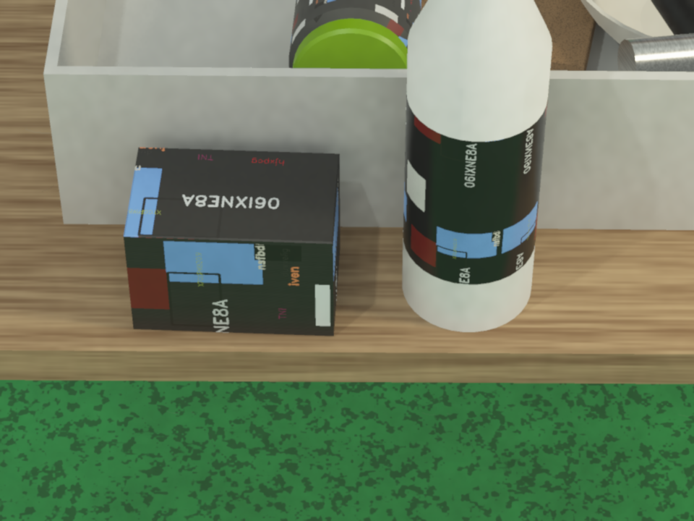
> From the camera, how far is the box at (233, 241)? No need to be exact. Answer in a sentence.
Its depth is about 1.2 metres.
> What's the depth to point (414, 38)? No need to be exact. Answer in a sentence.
I'd say 1.1 metres.
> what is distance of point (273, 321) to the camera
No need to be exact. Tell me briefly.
Looks like 1.3 metres.
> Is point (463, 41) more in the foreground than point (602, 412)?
yes
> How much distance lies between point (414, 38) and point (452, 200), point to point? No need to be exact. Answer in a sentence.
It comes to 0.1 metres.
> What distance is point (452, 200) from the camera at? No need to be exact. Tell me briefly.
1.2 metres, roughly.
